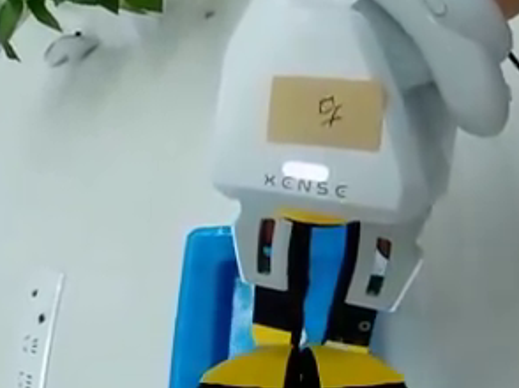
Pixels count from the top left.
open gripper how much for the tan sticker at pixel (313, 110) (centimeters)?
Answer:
1.4 centimeters
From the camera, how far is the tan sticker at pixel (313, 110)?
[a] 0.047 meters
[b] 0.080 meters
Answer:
b
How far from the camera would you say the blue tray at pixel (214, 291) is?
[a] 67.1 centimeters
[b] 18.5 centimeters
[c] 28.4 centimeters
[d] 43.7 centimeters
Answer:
c
